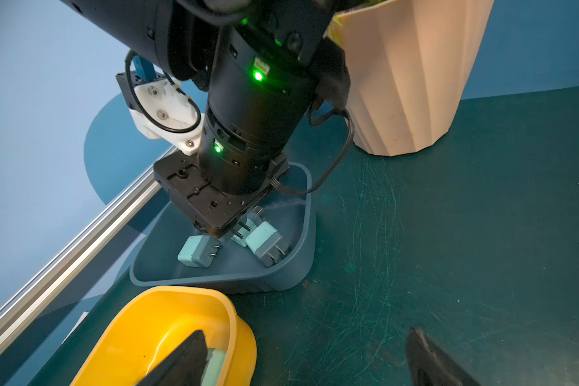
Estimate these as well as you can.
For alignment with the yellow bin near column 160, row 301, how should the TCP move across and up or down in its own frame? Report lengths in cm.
Left 15.4 centimeters, then down 10.1 centimeters
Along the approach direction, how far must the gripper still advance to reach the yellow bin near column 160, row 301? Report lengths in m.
0.100 meters
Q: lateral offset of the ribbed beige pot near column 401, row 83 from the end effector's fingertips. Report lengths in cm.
Right 10.3 centimeters
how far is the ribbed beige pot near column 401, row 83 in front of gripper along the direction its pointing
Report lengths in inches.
7.8 inches
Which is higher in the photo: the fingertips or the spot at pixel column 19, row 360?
The fingertips
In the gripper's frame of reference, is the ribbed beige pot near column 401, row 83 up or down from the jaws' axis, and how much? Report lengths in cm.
Up 9.1 centimeters
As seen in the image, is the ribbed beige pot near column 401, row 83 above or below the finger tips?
Above
